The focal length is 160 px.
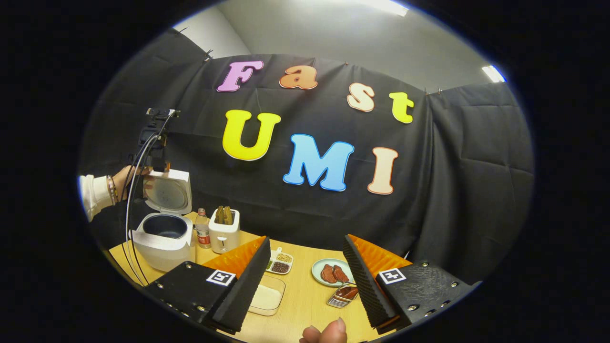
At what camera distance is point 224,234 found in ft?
1.57

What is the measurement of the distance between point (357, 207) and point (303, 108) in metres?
0.70

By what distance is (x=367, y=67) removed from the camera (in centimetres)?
78.4

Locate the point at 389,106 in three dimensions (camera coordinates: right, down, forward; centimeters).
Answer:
(53.7, -49.8, 78.9)

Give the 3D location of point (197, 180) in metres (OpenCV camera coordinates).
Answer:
(-0.660, 0.039, 0.756)

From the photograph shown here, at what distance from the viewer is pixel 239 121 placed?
0.75m

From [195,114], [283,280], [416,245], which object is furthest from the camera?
[195,114]

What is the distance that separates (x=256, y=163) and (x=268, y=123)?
10.12 inches

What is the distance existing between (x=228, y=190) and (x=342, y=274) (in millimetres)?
758

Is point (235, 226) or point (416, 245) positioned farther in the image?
point (416, 245)

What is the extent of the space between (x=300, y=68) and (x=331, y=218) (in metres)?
1.06

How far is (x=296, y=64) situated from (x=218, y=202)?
111.2cm

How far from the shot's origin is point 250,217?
0.81 metres

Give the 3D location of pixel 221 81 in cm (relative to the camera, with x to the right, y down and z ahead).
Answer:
(-55.6, -69.5, 71.3)

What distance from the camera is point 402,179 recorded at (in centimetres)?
79.1

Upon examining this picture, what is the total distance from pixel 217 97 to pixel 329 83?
27.84 inches

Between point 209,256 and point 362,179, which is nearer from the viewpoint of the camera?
point 209,256

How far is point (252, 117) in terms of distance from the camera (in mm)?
760

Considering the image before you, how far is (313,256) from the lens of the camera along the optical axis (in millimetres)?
650

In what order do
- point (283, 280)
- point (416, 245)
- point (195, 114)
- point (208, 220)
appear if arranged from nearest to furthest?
point (283, 280) < point (208, 220) < point (416, 245) < point (195, 114)

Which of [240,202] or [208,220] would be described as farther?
[240,202]

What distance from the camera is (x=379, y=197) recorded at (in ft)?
2.63

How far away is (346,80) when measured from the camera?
781 mm
